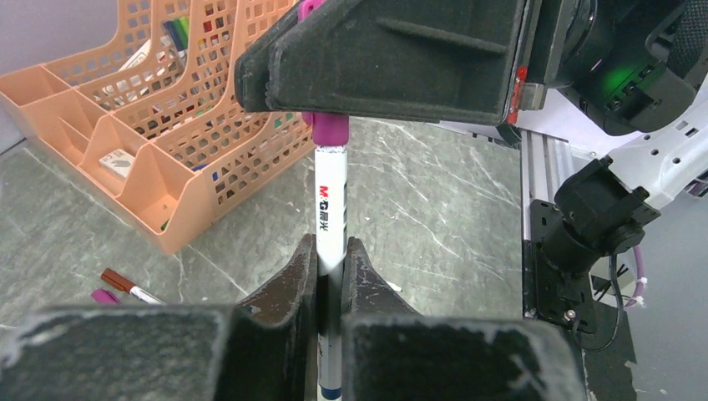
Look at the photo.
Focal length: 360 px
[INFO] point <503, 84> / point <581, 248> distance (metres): 0.378
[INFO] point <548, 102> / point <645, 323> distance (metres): 0.381
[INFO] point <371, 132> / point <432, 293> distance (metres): 0.306
